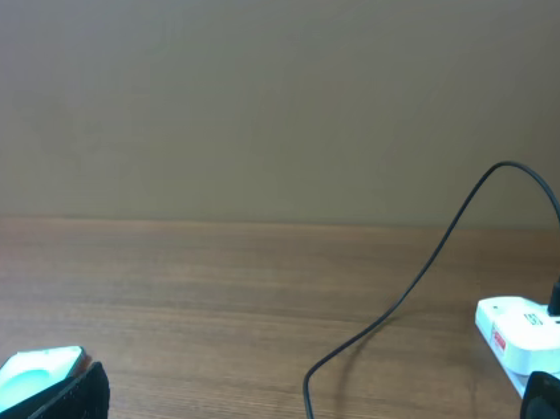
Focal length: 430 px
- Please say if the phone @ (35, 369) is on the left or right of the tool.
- left
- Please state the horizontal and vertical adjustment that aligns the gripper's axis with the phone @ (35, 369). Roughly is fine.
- left 24 cm / down 19 cm
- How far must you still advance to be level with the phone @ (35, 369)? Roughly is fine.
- 21 cm
